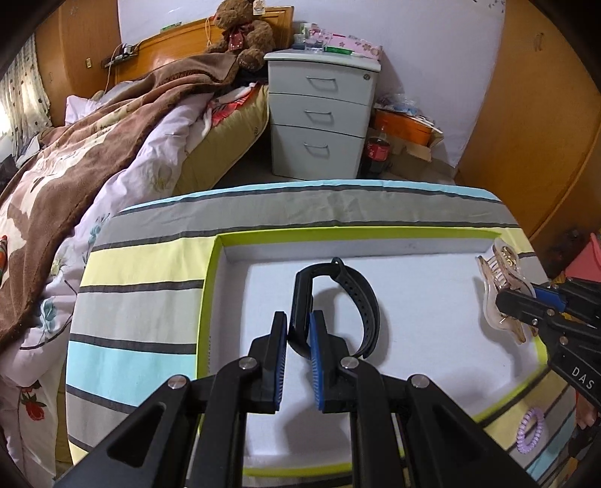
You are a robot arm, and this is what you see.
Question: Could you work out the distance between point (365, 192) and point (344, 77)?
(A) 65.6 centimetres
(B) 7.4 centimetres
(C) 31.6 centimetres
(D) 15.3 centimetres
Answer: A

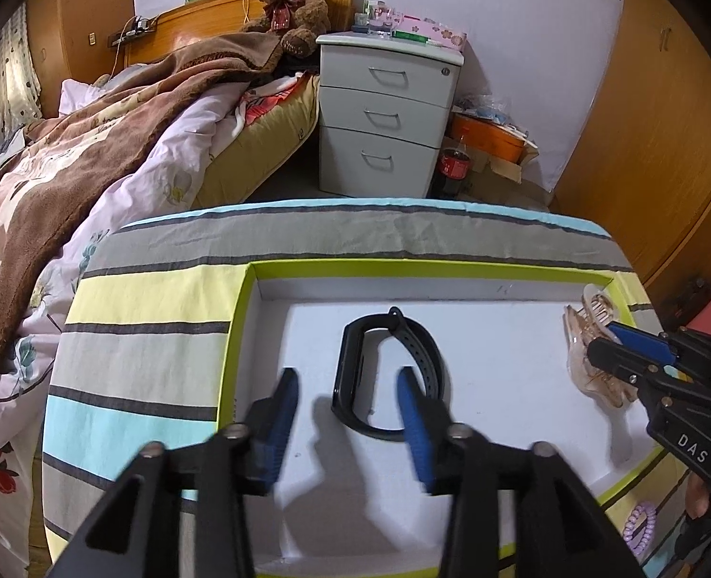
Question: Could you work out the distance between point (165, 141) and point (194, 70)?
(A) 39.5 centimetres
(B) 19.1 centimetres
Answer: A

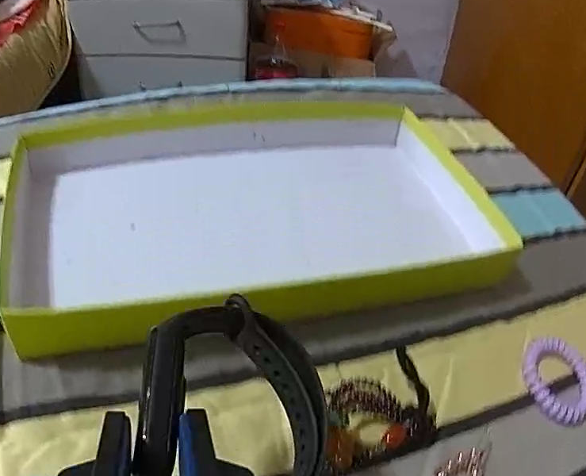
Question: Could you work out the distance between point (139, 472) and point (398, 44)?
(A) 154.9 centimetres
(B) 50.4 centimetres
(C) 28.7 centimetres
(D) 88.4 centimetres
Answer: A

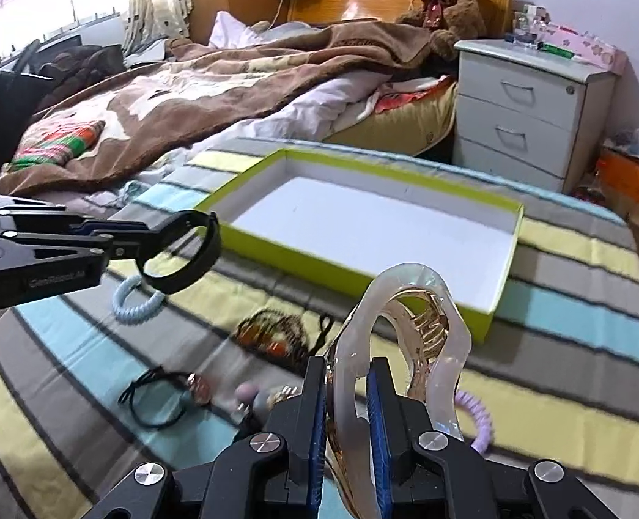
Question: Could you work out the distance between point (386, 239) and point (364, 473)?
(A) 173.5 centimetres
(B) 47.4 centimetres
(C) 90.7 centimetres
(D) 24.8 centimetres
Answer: D

